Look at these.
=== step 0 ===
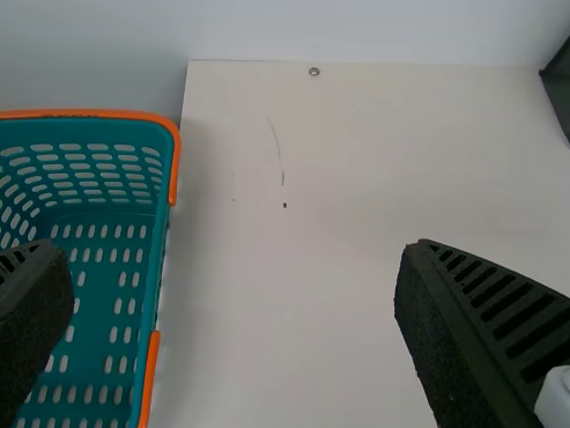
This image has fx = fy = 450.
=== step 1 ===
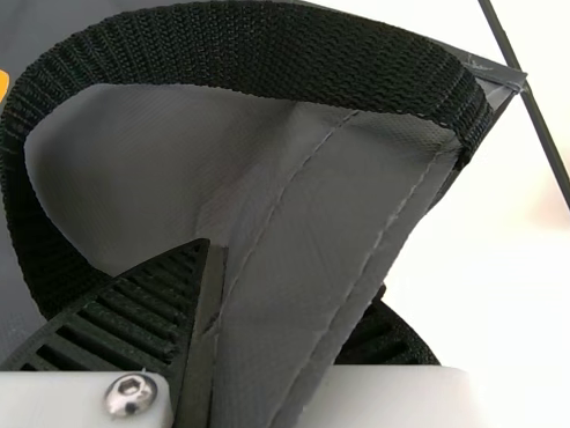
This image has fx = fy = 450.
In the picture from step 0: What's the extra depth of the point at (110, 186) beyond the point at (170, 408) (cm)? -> 20.8 cm
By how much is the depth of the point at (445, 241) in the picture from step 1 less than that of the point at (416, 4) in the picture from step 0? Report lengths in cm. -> 13.0 cm
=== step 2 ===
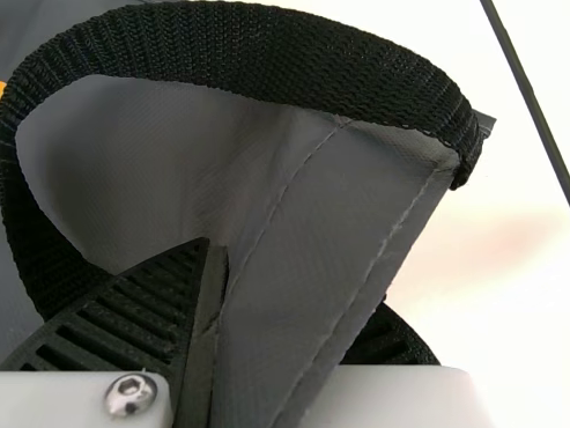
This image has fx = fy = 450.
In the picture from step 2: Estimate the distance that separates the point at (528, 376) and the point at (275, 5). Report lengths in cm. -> 40.8 cm
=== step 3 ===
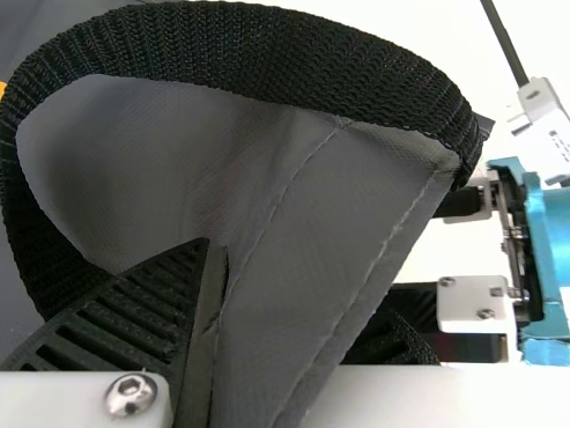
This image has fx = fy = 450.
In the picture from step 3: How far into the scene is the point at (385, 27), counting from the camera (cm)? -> 44.7 cm
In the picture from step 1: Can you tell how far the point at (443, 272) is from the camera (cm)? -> 40.9 cm
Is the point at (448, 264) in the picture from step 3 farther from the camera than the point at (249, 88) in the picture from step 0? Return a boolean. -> False
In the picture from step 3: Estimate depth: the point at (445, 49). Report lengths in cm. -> 46.7 cm
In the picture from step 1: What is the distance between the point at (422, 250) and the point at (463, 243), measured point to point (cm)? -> 4.6 cm
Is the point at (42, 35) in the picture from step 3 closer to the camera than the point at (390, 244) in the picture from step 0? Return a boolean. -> True
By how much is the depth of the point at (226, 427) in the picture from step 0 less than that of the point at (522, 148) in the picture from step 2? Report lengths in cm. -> 6.5 cm
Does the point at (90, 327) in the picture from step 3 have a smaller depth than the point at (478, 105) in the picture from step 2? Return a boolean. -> True
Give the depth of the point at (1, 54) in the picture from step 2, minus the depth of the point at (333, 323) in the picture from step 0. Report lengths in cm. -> -13.6 cm
